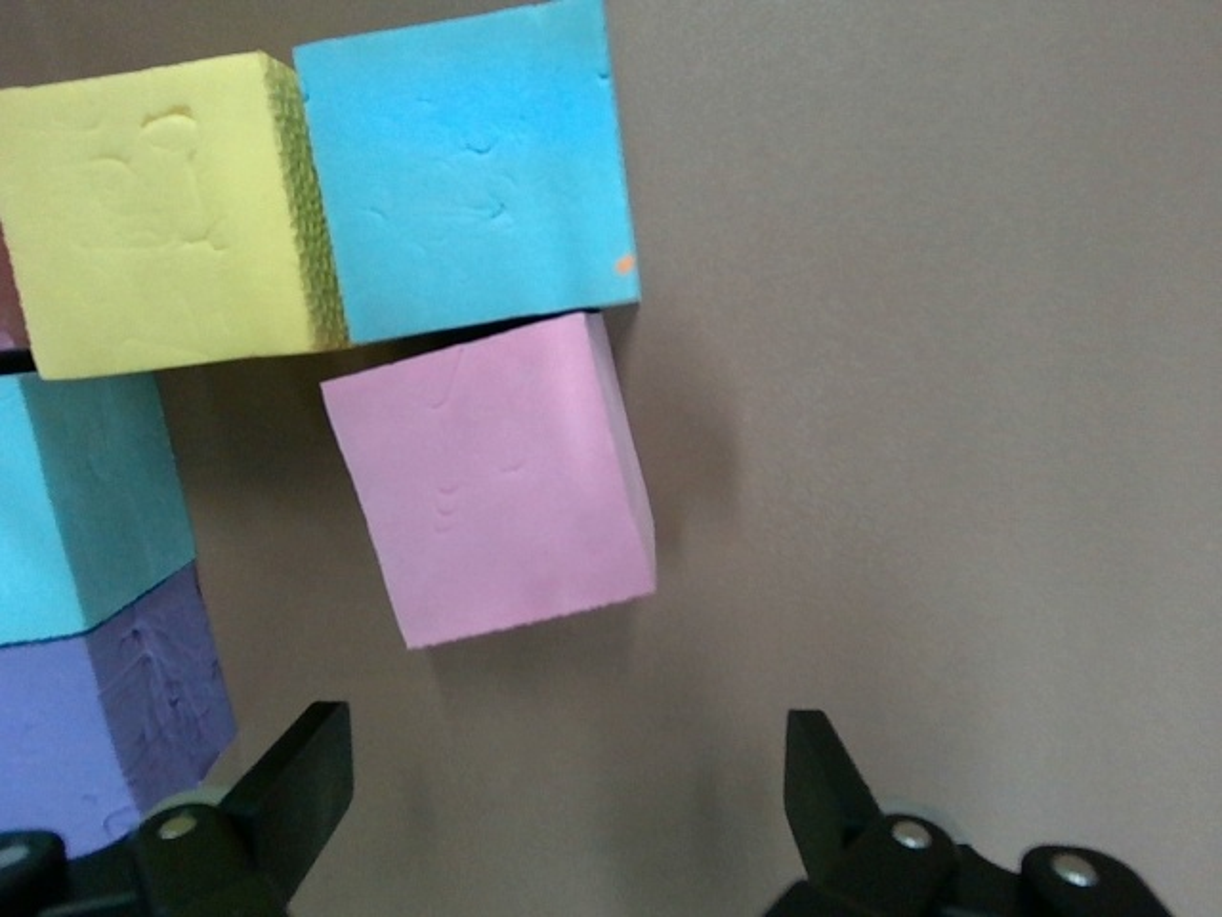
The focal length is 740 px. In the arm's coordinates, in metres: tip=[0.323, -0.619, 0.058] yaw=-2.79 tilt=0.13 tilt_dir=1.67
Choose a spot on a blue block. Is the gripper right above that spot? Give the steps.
Blue block: pixel (464, 134)
Going straight down, the gripper lands at: (590, 621)
Gap right in the picture ≈ -0.017 m
Gap up in the picture ≈ 0.129 m
Picture right, in the arm's axes = (cos(yaw), sin(yaw)) = (cos(-2.79), sin(-2.79)) = (-0.939, -0.344)
Picture up, in the arm's axes = (-sin(yaw), cos(yaw)) = (0.344, -0.939)
Move = gap right · picture right + gap up · picture up = -0.017 · (-0.939, -0.344) + 0.129 · (0.344, -0.939) = (0.060, -0.115) m
Goal = tip + move = (0.323, -0.619) + (0.060, -0.115) = (0.383, -0.734) m
Distance to move = √(0.060² + (-0.115)²) = 0.130 m
Lined up (within 0.02 m)? 0.130 ≥ 0.02, so no
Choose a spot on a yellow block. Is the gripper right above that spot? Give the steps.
Yellow block: pixel (163, 205)
Going straight down, the gripper lands at: (590, 621)
Gap right in the picture ≈ -0.080 m
Gap up in the picture ≈ 0.118 m
Picture right, in the arm's axes = (cos(yaw), sin(yaw)) = (cos(-2.79), sin(-2.79)) = (-0.939, -0.344)
Picture up, in the arm's axes = (-sin(yaw), cos(yaw)) = (0.344, -0.939)
Move = gap right · picture right + gap up · picture up = -0.080 · (-0.939, -0.344) + 0.118 · (0.344, -0.939) = (0.116, -0.083) m
Goal = tip + move = (0.323, -0.619) + (0.116, -0.083) = (0.439, -0.702) m
Distance to move = √(0.116² + (-0.083)²) = 0.143 m
Lined up (within 0.02 m)? 0.143 ≥ 0.02, so no
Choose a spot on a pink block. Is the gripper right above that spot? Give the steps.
Pink block: pixel (489, 453)
Going straight down, the gripper lands at: (590, 621)
Gap right in the picture ≈ -0.015 m
Gap up in the picture ≈ 0.065 m
Picture right, in the arm's axes = (cos(yaw), sin(yaw)) = (cos(-2.79), sin(-2.79)) = (-0.939, -0.344)
Picture up, in the arm's axes = (-sin(yaw), cos(yaw)) = (0.344, -0.939)
Move = gap right · picture right + gap up · picture up = -0.015 · (-0.939, -0.344) + 0.065 · (0.344, -0.939) = (0.036, -0.056) m
Goal = tip + move = (0.323, -0.619) + (0.036, -0.056) = (0.359, -0.675) m
Distance to move = √(0.036² + (-0.056)²) = 0.067 m
Lined up (within 0.02 m)? 0.067 ≥ 0.02, so no
